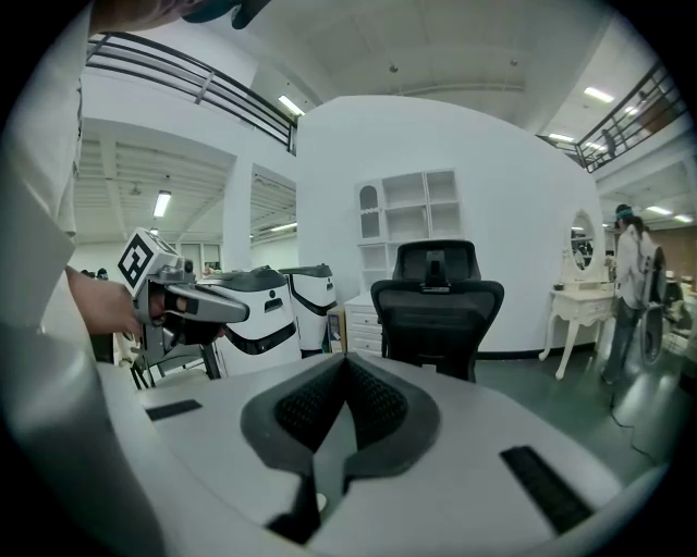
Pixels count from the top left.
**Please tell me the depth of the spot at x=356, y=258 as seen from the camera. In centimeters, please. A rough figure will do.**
Around 184 centimeters

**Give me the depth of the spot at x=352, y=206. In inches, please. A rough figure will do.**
Around 71 inches

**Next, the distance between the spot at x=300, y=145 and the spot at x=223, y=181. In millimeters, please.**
Around 1451 millimeters

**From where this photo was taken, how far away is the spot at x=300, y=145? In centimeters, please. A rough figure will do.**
Around 220 centimeters

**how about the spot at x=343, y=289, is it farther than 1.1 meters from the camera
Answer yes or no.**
Yes

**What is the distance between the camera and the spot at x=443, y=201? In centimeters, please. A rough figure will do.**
Around 128 centimeters

